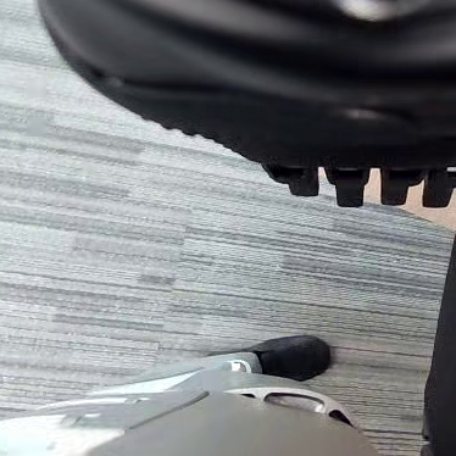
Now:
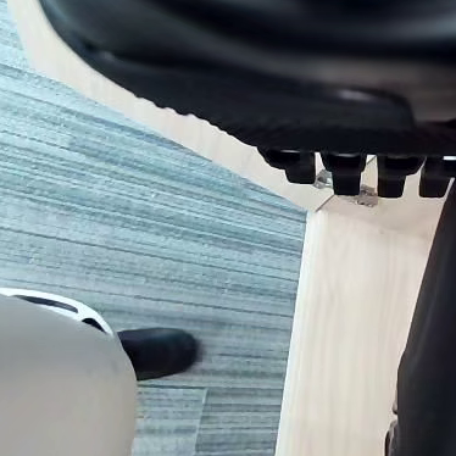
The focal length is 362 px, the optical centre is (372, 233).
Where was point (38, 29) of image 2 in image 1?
hidden
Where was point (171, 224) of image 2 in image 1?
[411, 285]
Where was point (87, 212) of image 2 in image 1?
[353, 281]
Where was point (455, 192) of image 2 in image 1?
on the gripper
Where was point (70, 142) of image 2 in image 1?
[333, 222]
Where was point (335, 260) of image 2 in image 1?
out of view
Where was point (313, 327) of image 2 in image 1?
out of view
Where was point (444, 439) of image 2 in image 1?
on the gripper
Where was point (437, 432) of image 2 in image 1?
on the gripper
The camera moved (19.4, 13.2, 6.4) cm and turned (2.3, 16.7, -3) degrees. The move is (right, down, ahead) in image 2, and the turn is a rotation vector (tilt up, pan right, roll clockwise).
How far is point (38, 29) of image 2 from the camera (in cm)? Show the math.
Same point in image 1: hidden, so can't triangulate
Estimated depth ≈ 42.2 cm
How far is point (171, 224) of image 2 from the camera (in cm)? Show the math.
Same point in image 1: (411, 285)
Lens distortion: small
Without the rotation = (411, 285) rotated by (-2.3, -16.7, 3) degrees = (301, 300)
Parallax in x = 301 − 171 = 130 px
Pixels from centre = 301 − 372 = -71 px
Depth = (focal length × move right − pixels from centre × move ahead) ÷ parallax = (362 × 19.4 − (-71) × 6.4) ÷ 130 = (7022.8 − (-454.4)) ÷ 130 = 7477.2 ÷ 130 = 57.5 cm
